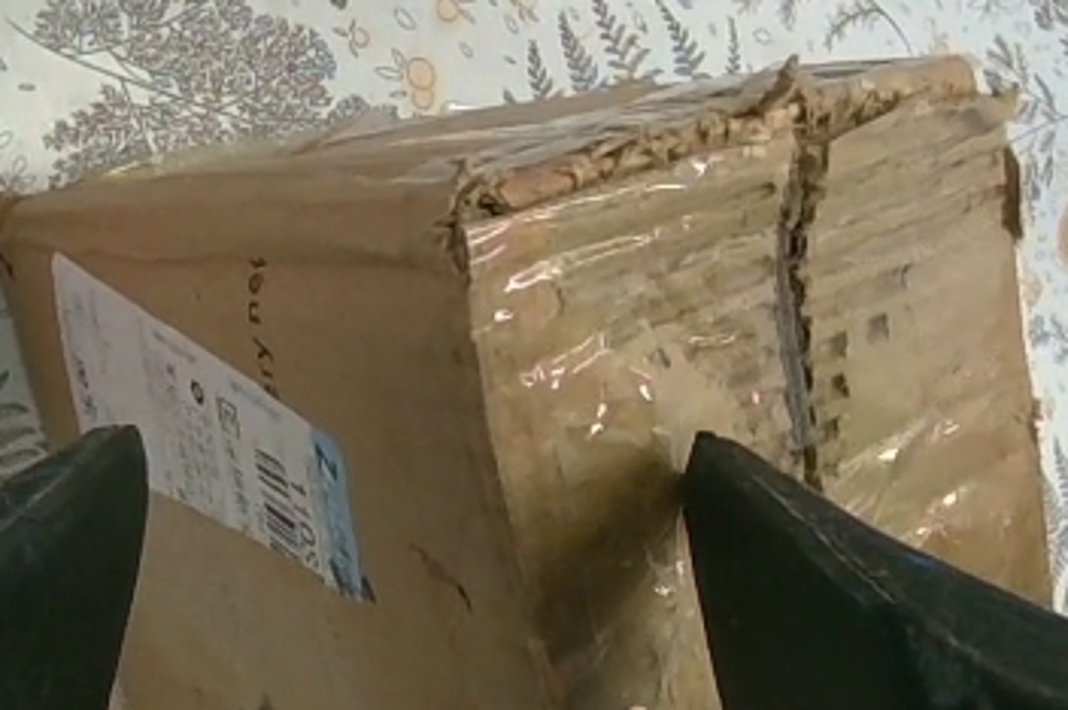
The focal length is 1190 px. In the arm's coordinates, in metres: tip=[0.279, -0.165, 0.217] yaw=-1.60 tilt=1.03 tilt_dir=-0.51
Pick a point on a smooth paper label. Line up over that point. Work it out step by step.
Smooth paper label: pixel (229, 453)
Spot straight below the gripper: (414, 464)
Gap right in the image ≈ 0.006 m, ignoring height (the point only appears left of the landing spot because of the viewpoint)
Gap up in the image ≈ -0.005 m
Image right, in the arm's axes = (cos(yaw), sin(yaw)) = (cos(-1.60), sin(-1.60)) = (-0.029, -1.000)
Image up, in the arm's axes = (-sin(yaw), cos(yaw)) = (1.000, -0.029)
Move = gap right × image right + gap up × image up = 0.006 × (-0.029, -1.000) + (-0.005) × (1.000, -0.029) = (-0.005, -0.006) m
New position = tip + move = (0.279, -0.165) + (-0.005, -0.006) = (0.274, -0.171) m
Length of the move = √((-0.005)² + (-0.006)²) = 0.008 m
Lined up already (within 0.02 m)? 0.008 < 0.02, so yes
